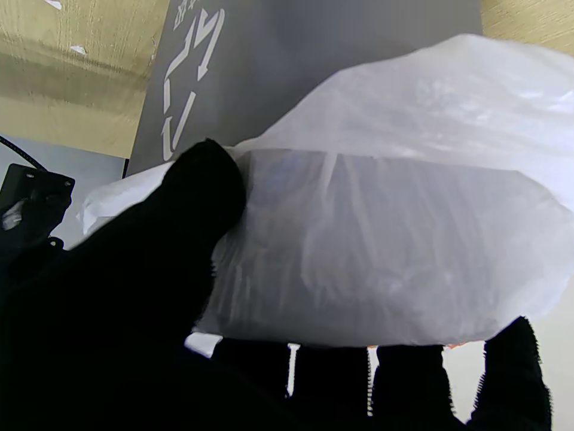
Taking depth into account, the spot at (495, 21) and the spot at (265, 218) are 30.9 centimeters apart.
From the camera's viewpoint, the farther of the spot at (56, 187) and the spot at (269, 228) is the spot at (56, 187).
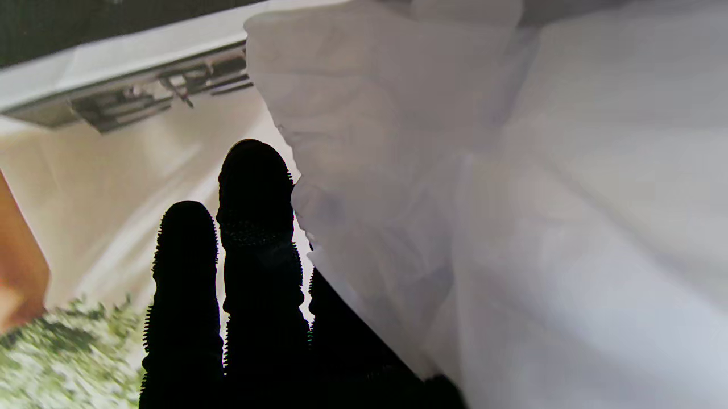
Taking depth into account, the spot at (184, 156) and the spot at (115, 286) are 11.8 centimeters apart.
From the camera's viewpoint, the farther of the spot at (119, 258) and the spot at (232, 30) is the spot at (232, 30).
